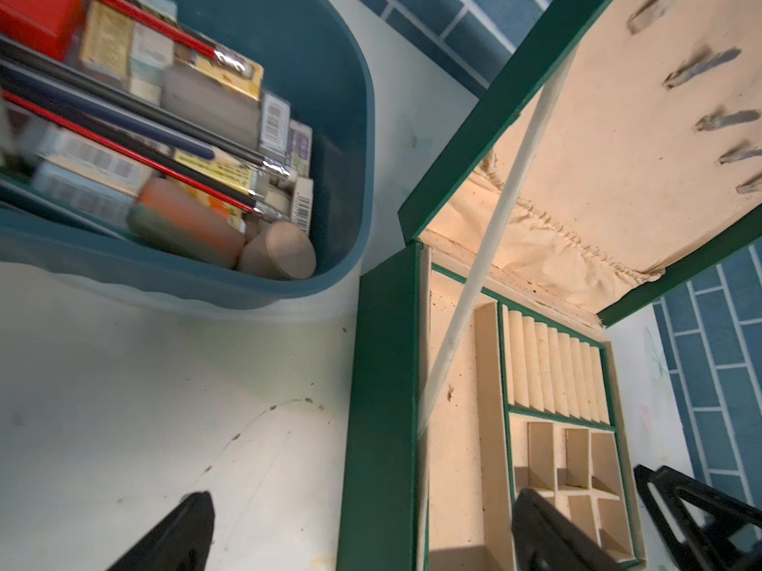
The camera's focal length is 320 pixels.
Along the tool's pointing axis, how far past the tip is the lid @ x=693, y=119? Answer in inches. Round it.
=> 5 in
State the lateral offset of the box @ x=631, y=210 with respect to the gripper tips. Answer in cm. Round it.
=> Right by 17 cm
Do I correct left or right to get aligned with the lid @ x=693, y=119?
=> Right
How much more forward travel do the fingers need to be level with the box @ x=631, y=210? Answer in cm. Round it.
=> 14 cm
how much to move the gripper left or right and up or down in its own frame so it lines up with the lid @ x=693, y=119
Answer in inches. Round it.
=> Right by 7 in and up by 4 in
